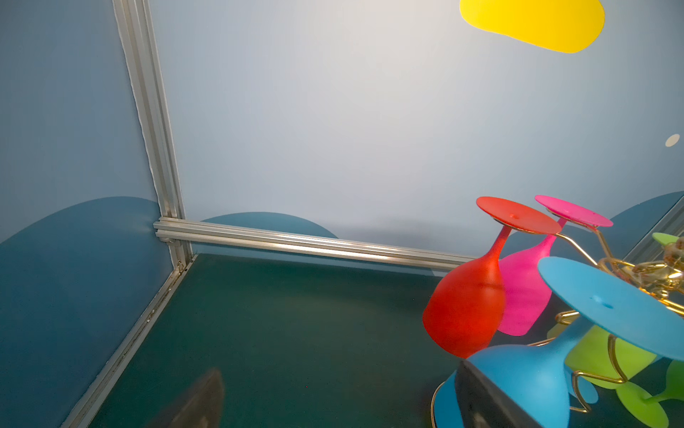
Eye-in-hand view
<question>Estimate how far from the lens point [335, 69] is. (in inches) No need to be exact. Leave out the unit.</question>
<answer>16</answer>
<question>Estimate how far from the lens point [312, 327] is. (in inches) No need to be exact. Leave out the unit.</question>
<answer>18</answer>
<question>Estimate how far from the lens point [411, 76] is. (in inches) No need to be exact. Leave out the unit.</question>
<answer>16</answer>
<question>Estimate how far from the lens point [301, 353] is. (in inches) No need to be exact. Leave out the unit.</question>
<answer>16</answer>
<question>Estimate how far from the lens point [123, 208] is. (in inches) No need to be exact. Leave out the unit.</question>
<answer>15</answer>
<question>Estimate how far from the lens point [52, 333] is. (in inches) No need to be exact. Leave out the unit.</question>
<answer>11</answer>
